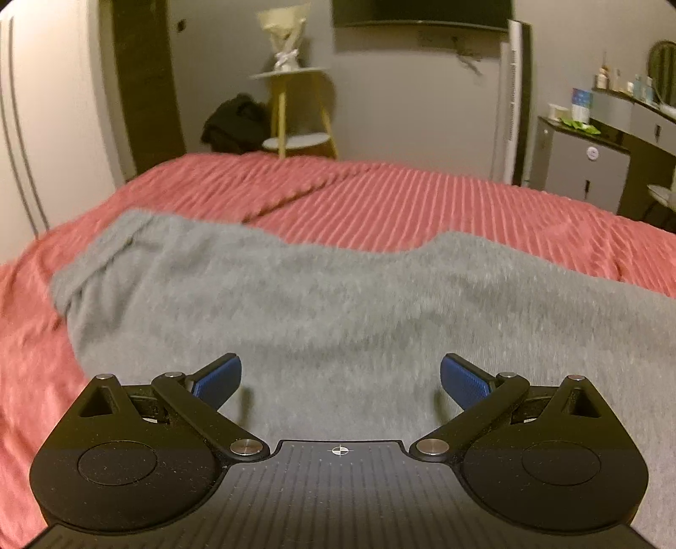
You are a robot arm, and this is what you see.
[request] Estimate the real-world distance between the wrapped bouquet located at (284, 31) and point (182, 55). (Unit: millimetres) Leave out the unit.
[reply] 1113
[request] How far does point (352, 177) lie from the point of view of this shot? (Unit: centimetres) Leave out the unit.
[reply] 50.1
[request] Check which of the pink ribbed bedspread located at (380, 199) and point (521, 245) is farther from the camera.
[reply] pink ribbed bedspread located at (380, 199)
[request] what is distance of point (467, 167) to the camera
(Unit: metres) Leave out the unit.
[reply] 1.701
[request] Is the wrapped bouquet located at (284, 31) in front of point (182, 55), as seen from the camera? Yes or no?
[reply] Yes
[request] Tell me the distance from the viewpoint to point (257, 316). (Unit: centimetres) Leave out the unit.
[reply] 21.7
